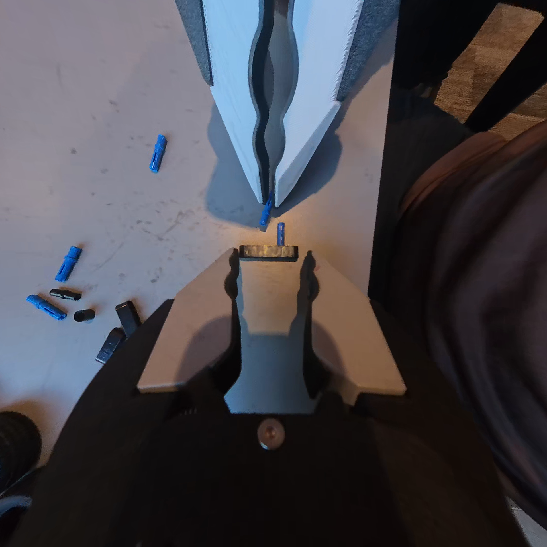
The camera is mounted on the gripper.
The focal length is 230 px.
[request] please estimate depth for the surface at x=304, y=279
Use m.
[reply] Roughly 0.158 m.
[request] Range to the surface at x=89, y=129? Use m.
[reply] Roughly 0.157 m.
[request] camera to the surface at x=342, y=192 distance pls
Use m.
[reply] Roughly 0.162 m.
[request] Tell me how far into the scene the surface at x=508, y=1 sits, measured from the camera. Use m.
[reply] Roughly 0.186 m.
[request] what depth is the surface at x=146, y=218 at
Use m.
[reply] Roughly 0.156 m.
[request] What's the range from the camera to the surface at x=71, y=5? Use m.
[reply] Roughly 0.161 m.
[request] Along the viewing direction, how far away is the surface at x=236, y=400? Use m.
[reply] Roughly 0.152 m.
